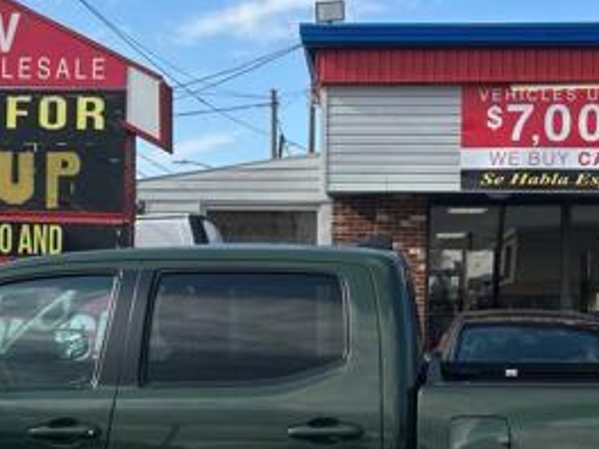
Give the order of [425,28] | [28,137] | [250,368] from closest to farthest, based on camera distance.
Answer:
[250,368] → [28,137] → [425,28]

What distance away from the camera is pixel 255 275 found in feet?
14.8

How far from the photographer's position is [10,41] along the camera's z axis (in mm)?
8540

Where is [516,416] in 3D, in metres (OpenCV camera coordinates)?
(0.78, 0.69, 4.10)

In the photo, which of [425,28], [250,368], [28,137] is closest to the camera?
[250,368]

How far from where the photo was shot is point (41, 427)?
167 inches

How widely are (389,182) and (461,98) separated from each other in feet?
4.44

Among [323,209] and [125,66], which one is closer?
[125,66]

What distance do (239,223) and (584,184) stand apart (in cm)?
499

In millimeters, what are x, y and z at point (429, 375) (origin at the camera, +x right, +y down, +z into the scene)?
(525, 609, 4600)

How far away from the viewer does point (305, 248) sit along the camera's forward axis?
4.59 metres

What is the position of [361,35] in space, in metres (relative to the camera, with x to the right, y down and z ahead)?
(0.75, -2.30, 14.20)

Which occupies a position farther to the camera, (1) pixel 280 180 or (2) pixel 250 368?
(1) pixel 280 180

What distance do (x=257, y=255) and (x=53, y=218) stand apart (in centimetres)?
410

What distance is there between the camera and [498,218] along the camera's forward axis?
1518cm

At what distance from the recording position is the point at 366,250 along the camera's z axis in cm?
462

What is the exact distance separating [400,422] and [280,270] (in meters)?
0.78

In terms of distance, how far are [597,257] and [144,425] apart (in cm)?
1200

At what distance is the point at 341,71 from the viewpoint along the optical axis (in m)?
14.3

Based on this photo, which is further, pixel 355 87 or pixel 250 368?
pixel 355 87

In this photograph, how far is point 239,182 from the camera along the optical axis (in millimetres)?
16325

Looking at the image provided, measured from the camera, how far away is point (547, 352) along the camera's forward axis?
27.6 feet

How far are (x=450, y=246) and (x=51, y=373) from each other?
11.1 m
